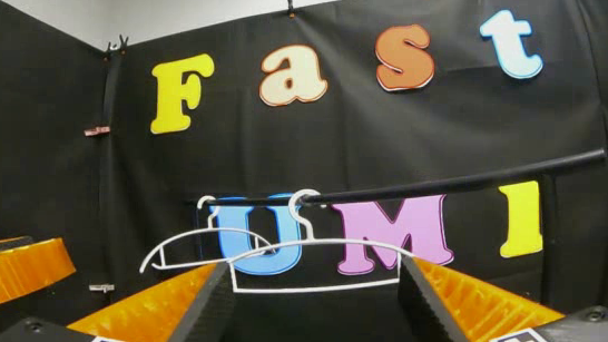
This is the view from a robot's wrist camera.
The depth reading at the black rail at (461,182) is 35.9 centimeters.
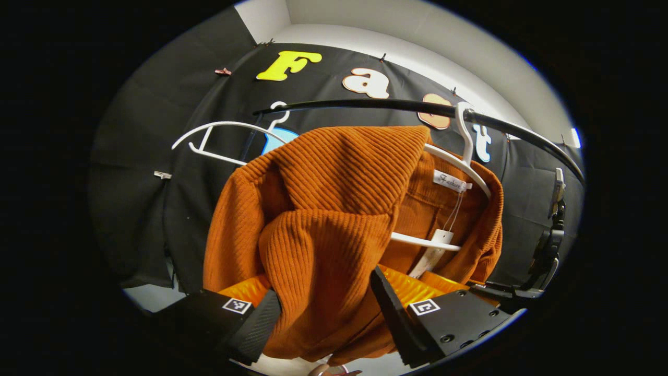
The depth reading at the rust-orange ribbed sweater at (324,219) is 9.6 centimeters.
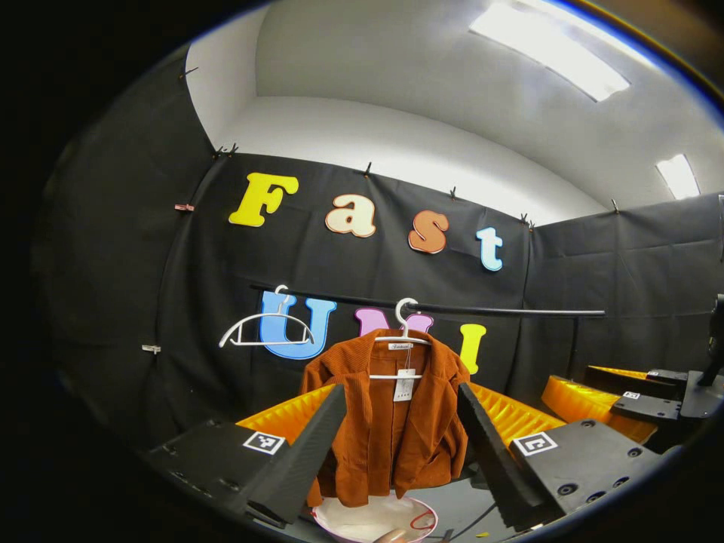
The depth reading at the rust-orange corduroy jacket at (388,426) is 45.3 centimeters.
